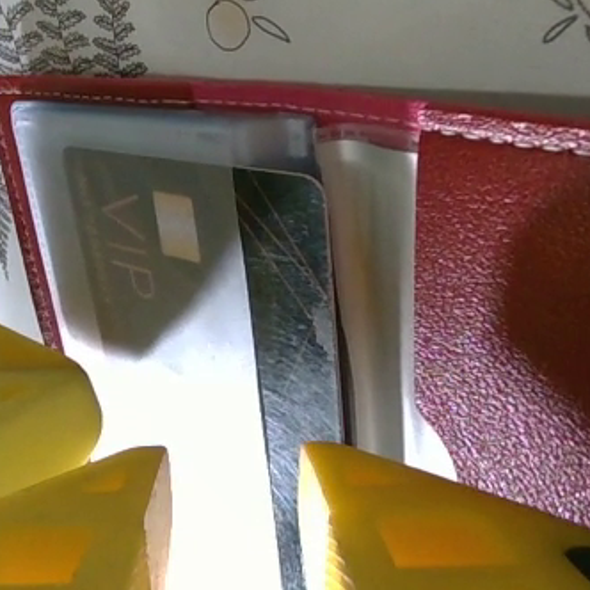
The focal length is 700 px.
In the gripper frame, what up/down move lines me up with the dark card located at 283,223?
up by 3.0 cm
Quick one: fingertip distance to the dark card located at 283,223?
3.5 cm
